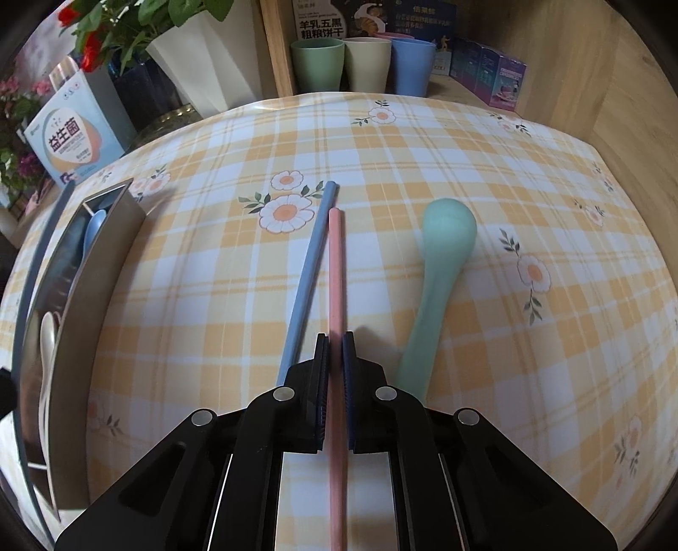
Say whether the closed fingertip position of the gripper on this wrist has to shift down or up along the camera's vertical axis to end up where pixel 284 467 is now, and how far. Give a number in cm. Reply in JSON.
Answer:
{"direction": "down", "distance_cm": 5.0}

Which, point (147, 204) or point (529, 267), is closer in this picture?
point (529, 267)

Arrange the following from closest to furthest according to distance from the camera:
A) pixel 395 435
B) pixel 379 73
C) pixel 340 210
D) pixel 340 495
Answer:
pixel 395 435 → pixel 340 495 → pixel 340 210 → pixel 379 73

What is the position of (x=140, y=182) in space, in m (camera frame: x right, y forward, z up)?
(-0.228, 0.229, 0.116)

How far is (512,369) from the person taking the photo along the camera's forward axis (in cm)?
10.9

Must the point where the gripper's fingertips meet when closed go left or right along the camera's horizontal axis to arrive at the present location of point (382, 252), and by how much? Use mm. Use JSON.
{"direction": "right", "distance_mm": 27}

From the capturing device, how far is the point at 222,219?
178 mm

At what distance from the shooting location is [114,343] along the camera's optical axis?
0.132 meters

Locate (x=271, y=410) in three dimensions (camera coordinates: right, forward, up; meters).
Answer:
(-0.019, 0.070, -0.038)

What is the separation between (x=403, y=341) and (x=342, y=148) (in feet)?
0.574

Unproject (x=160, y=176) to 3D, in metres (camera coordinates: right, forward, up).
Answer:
(-0.194, 0.227, 0.116)

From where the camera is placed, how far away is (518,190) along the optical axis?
0.180m

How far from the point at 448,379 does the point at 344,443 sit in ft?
0.191

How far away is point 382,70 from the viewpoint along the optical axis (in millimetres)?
275

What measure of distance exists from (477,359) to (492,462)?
0.075 m

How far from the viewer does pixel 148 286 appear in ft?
0.504

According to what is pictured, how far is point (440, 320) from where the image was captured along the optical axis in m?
0.124

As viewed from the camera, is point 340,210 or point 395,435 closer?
point 395,435

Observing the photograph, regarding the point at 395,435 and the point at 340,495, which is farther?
the point at 340,495

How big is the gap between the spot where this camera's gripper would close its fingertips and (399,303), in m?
0.042

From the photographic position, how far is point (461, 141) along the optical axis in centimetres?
21.9

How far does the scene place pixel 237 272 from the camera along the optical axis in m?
0.153

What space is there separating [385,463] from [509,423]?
0.215ft

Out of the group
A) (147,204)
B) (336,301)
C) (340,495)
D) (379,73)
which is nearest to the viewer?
(340,495)

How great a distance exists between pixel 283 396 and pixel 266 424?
0.043 feet

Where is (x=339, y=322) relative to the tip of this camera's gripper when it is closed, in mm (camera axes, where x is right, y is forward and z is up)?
(1, 3, 16)

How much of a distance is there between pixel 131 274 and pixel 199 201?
84 mm
